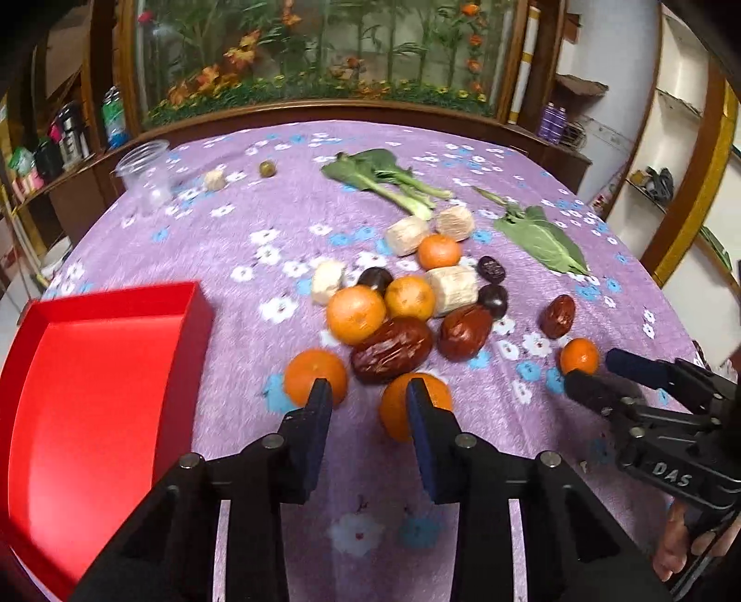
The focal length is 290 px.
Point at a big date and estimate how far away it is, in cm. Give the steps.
Pixel: (399, 346)
Edge pixels: (355, 375), (428, 327)
Span in pixels = √((428 - 355)² + (375 - 327)²) = 87 px
Physical span ≈ 4.9 cm
Depth = focal length · physical span / span in pixels = 290 · 4.9 / 87 = 16.3 cm
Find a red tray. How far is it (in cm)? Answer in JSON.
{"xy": [140, 350], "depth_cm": 15.4}
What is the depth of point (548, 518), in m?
0.042
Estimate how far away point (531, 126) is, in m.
1.124
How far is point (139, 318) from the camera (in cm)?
16.9
